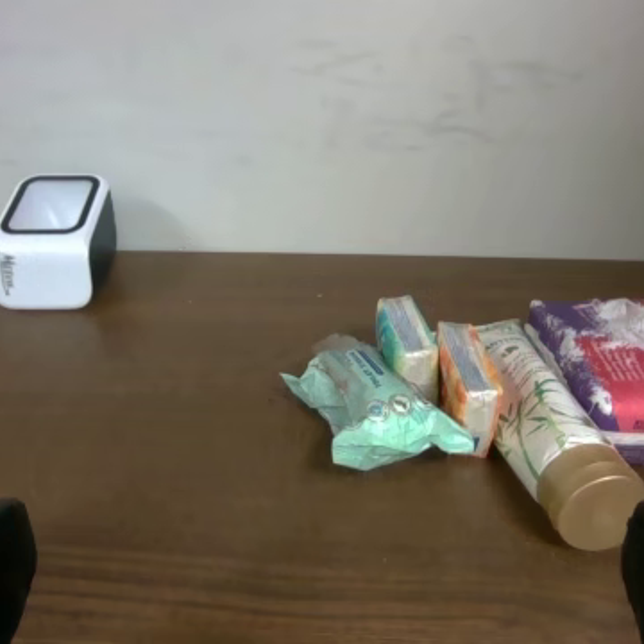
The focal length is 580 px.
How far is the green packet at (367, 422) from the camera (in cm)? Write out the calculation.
Real span ~ 6.4 cm
Edges: (333, 461), (405, 381)
Span in the image = sqrt((405 - 333)**2 + (461 - 381)**2) = 108 px
Depth = focal length * real span / span in the image = 580 * 6.4 / 108 = 34.4 cm
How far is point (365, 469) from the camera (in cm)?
34.5
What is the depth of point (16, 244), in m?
0.490
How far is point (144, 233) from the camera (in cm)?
63.6
